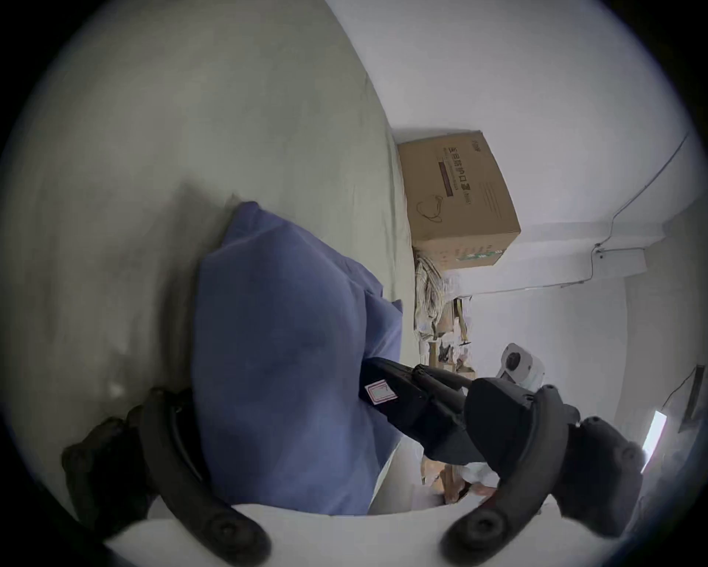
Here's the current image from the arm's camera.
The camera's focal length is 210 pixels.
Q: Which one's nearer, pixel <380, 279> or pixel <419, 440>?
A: pixel <419, 440>
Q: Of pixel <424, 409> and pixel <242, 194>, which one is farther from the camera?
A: pixel <424, 409>
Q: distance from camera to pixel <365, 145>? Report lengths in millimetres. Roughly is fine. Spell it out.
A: three hundred nineteen millimetres
